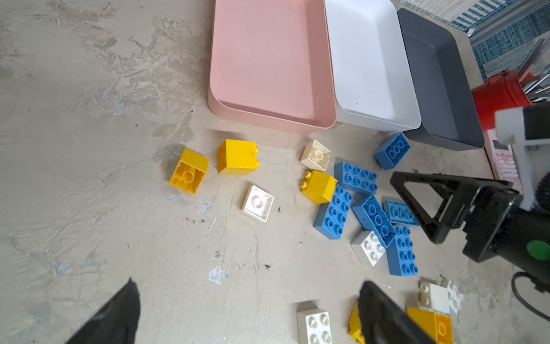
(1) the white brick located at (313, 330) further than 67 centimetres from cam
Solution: no
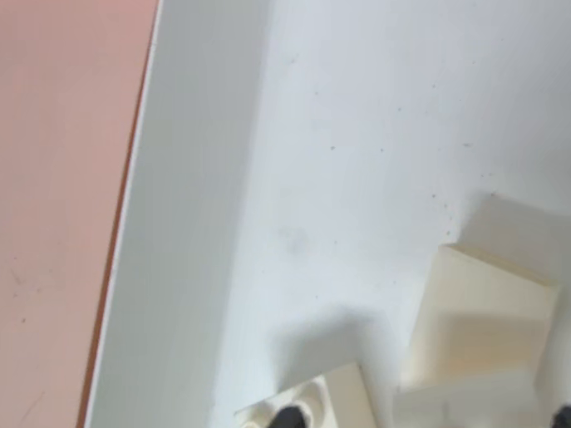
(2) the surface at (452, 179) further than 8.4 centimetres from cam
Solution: yes
